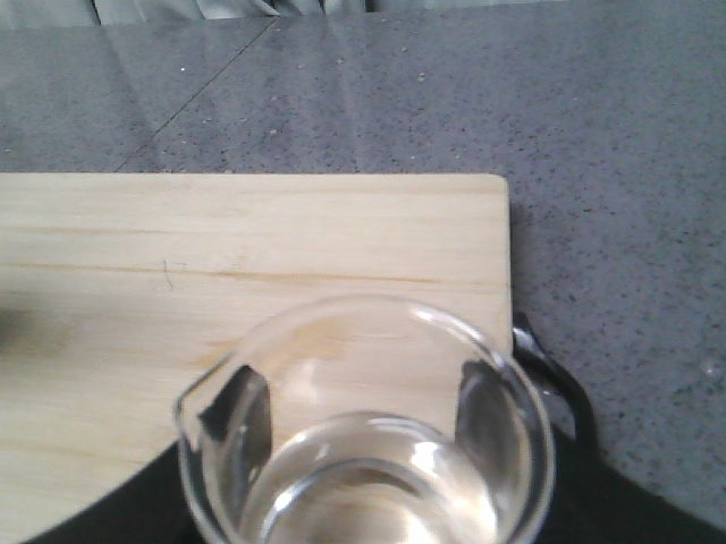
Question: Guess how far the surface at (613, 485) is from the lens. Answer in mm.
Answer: 73 mm or so.

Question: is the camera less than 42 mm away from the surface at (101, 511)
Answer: No

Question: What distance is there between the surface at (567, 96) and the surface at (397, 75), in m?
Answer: I get 0.118 m.

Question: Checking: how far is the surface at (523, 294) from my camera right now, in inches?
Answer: It's about 8.1 in away.

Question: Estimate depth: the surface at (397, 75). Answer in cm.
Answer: It's 39.0 cm away.

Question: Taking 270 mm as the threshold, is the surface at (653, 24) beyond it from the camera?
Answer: Yes

